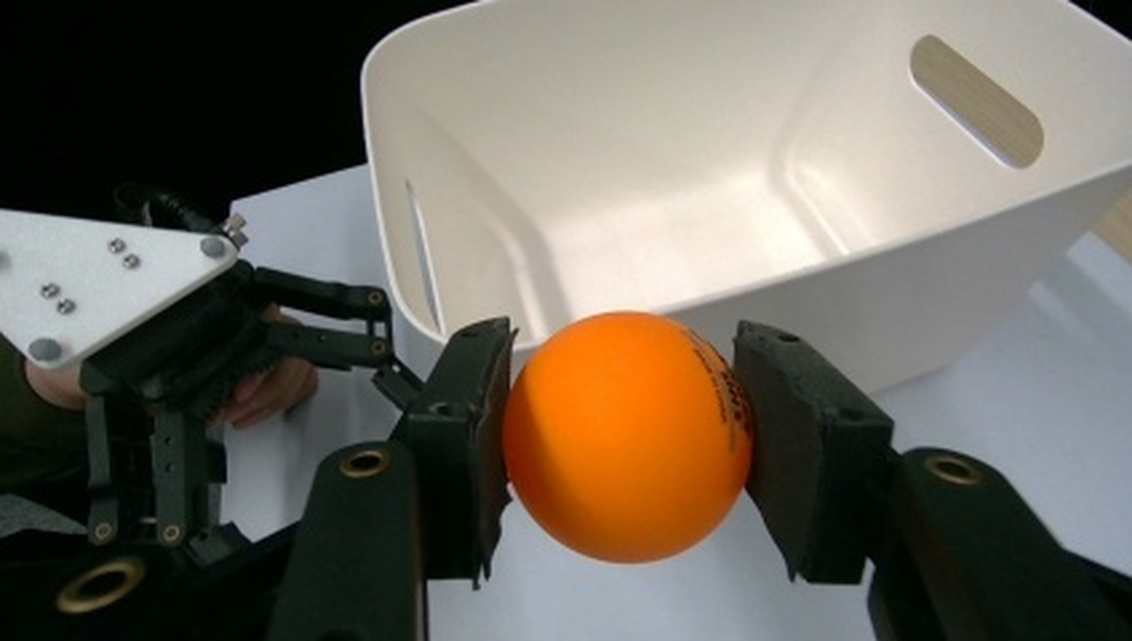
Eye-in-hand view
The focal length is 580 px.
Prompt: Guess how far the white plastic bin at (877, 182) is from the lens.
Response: It's roughly 12.7 inches from the lens.

